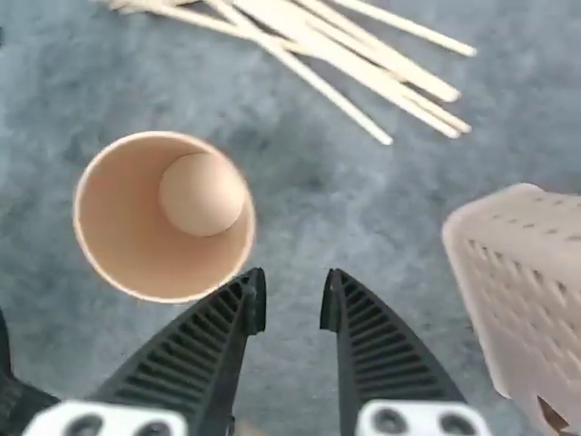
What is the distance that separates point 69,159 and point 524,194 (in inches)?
11.03

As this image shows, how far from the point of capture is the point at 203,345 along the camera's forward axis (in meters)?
0.10

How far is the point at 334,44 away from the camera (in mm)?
249

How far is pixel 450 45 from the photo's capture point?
254mm

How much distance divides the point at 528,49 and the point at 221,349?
0.884ft

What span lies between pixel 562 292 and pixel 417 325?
0.424 ft

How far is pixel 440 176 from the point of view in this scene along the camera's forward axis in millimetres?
267

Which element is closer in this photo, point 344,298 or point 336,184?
point 344,298

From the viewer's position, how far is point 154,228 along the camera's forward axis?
243mm

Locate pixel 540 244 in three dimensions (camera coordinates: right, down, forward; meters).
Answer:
(0.111, 0.013, 0.180)

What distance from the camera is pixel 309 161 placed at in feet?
0.86

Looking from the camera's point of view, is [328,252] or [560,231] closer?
[560,231]

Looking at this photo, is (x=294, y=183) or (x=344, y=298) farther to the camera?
(x=294, y=183)

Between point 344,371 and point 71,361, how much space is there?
0.25 m

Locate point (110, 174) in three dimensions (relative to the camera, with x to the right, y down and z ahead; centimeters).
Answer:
(-8.1, -1.9, 19.0)

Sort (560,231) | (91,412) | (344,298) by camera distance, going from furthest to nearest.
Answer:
(560,231) → (344,298) → (91,412)

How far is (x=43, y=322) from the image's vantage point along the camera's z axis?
0.27m

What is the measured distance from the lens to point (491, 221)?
232 millimetres

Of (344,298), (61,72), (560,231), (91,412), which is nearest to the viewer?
(91,412)

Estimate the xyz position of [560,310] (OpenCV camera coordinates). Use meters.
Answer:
(0.111, 0.038, 0.166)

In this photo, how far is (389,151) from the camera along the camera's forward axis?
0.26m

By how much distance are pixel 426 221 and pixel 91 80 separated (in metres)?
0.23

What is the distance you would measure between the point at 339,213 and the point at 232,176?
2.85 inches
